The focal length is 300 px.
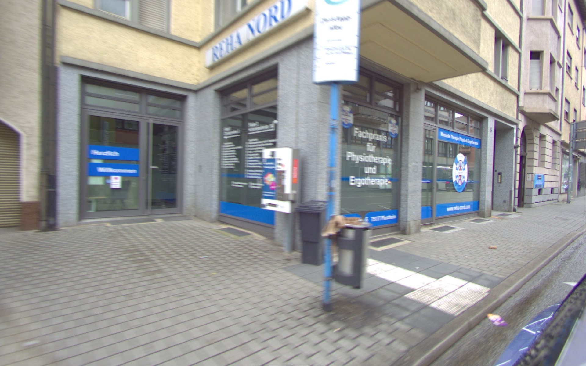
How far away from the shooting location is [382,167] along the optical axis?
22.1 ft

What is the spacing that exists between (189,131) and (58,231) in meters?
3.87

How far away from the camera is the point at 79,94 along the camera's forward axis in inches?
280

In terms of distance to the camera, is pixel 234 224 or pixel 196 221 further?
pixel 196 221

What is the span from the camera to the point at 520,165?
13.0 m

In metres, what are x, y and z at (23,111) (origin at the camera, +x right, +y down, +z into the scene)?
(-5.60, -1.38, 6.37)

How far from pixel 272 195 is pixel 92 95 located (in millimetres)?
5477

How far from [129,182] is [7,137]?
2.58m

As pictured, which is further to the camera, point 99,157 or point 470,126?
point 470,126

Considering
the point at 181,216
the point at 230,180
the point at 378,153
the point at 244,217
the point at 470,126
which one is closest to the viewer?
the point at 378,153

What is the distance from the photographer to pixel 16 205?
6800 millimetres

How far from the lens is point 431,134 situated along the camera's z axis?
27.1 ft

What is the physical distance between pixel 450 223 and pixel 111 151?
9.32 meters

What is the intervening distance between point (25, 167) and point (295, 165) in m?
5.91

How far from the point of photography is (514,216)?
10998 millimetres

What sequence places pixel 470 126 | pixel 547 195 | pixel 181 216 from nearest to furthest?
pixel 181 216 < pixel 470 126 < pixel 547 195

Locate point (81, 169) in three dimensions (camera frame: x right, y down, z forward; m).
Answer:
(-4.95, -0.23, 7.21)

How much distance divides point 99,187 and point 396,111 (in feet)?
24.1

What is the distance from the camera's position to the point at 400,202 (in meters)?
7.07

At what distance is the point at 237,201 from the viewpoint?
7352 mm

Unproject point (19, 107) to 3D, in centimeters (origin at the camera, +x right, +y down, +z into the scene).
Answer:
(-565, -144, 634)

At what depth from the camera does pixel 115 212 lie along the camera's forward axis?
7.70 metres
